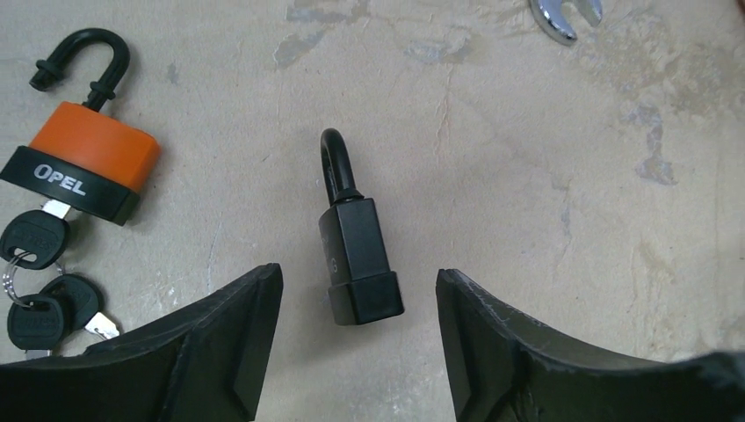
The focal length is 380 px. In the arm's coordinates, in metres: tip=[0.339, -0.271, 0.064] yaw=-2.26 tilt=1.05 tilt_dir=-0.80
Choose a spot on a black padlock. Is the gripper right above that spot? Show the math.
Black padlock: pixel (363, 290)
Where the gripper would land: (358, 276)
Gap right in the image ≈ 0.001 m
Gap up in the image ≈ -0.004 m
Image right, in the arm's axes = (cos(yaw), sin(yaw)) = (cos(-2.26), sin(-2.26)) = (-0.636, -0.772)
Image up, in the arm's axes = (-sin(yaw), cos(yaw)) = (0.772, -0.636)
Move = gap right · image right + gap up · image up = 0.001 · (-0.636, -0.772) + (-0.004) · (0.772, -0.636) = (-0.004, 0.002) m
Target = tip + move = (0.339, -0.271) + (-0.004, 0.002) = (0.335, -0.269) m
Distance to move = √((-0.004)² + 0.002²) = 0.004 m
Lined up (within 0.02 m)? 0.004 < 0.02, so yes
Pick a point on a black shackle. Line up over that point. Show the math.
Black shackle: pixel (343, 192)
Where the gripper would land: (358, 276)
Gap right in the image ≈ -0.006 m
Gap up in the image ≈ 0.034 m
Image right, in the arm's axes = (cos(yaw), sin(yaw)) = (cos(-2.26), sin(-2.26)) = (-0.636, -0.772)
Image up, in the arm's axes = (-sin(yaw), cos(yaw)) = (0.772, -0.636)
Move = gap right · image right + gap up · image up = -0.006 · (-0.636, -0.772) + 0.034 · (0.772, -0.636) = (0.030, -0.017) m
Target = tip + move = (0.339, -0.271) + (0.030, -0.017) = (0.369, -0.288) m
Distance to move = √(0.030² + (-0.017)²) = 0.034 m
Lined up already (within 0.02 m)? 0.034 ≥ 0.02, so no
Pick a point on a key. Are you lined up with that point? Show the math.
Key: pixel (68, 287)
Where the gripper would land: (358, 276)
Gap right in the image ≈ -0.122 m
Gap up in the image ≈ -0.005 m
Image right, in the arm's axes = (cos(yaw), sin(yaw)) = (cos(-2.26), sin(-2.26)) = (-0.636, -0.772)
Image up, in the arm's axes = (-sin(yaw), cos(yaw)) = (0.772, -0.636)
Move = gap right · image right + gap up · image up = -0.122 · (-0.636, -0.772) + (-0.005) · (0.772, -0.636) = (0.074, 0.097) m
Target = tip + move = (0.339, -0.271) + (0.074, 0.097) = (0.413, -0.174) m
Distance to move = √(0.074² + 0.097²) = 0.122 m
Lined up (within 0.02 m)? 0.122 ≥ 0.02, so no
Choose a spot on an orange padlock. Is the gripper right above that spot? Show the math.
Orange padlock: pixel (83, 164)
Where the gripper would land: (358, 276)
Gap right in the image ≈ -0.113 m
Gap up in the image ≈ 0.046 m
Image right, in the arm's axes = (cos(yaw), sin(yaw)) = (cos(-2.26), sin(-2.26)) = (-0.636, -0.772)
Image up, in the arm's axes = (-sin(yaw), cos(yaw)) = (0.772, -0.636)
Move = gap right · image right + gap up · image up = -0.113 · (-0.636, -0.772) + 0.046 · (0.772, -0.636) = (0.107, 0.058) m
Target = tip + move = (0.339, -0.271) + (0.107, 0.058) = (0.446, -0.213) m
Distance to move = √(0.107² + 0.058²) = 0.122 m
Lined up (within 0.02 m)? 0.122 ≥ 0.02, so no
